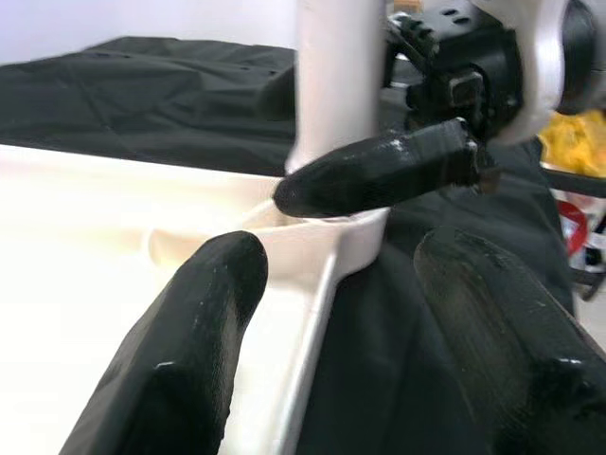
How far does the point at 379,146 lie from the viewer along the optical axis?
0.134 meters

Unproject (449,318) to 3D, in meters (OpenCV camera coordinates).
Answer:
(0.030, 0.018, 0.079)

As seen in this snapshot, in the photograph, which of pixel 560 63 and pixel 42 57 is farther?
pixel 42 57

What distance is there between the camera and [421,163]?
13.5cm

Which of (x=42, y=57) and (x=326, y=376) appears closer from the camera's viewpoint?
(x=326, y=376)

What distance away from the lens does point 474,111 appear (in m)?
0.159

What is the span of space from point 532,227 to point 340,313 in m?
0.152

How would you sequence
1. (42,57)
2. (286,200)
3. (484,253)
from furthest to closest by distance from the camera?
(42,57) → (286,200) → (484,253)

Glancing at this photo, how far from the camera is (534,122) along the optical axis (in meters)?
0.162

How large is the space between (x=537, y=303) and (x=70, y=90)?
1.543 ft

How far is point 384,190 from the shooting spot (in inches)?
5.34

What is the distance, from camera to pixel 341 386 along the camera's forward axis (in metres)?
0.167

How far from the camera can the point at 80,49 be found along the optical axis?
52.6cm

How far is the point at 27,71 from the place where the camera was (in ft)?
1.400

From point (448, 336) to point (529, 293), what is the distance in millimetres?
21

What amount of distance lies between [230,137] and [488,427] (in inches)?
12.38

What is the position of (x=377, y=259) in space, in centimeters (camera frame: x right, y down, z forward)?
(4.4, 1.9, 23.1)

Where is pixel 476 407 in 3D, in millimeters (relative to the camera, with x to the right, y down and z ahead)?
(31, 32, 69)

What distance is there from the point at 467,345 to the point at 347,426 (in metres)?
0.100

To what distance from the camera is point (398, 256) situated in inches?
9.21

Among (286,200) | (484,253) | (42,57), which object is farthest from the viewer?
(42,57)

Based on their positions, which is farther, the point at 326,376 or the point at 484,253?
the point at 326,376

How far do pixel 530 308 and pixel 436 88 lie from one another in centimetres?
12.3
